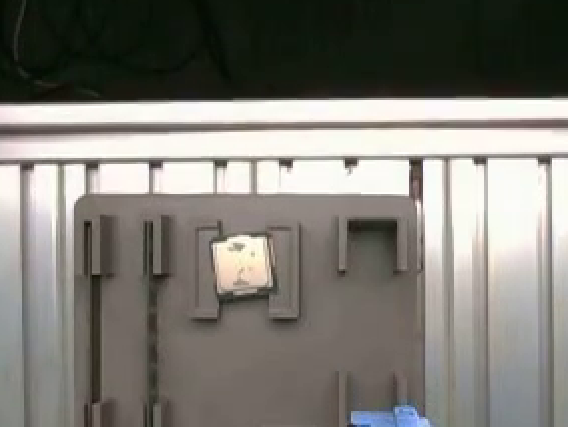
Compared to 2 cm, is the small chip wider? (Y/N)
Y.

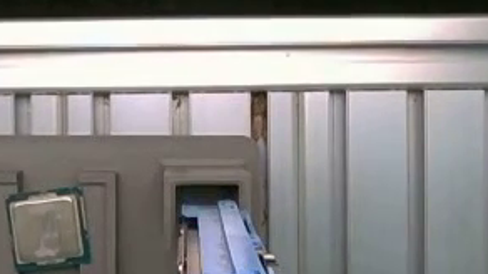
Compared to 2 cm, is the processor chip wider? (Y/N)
Y.

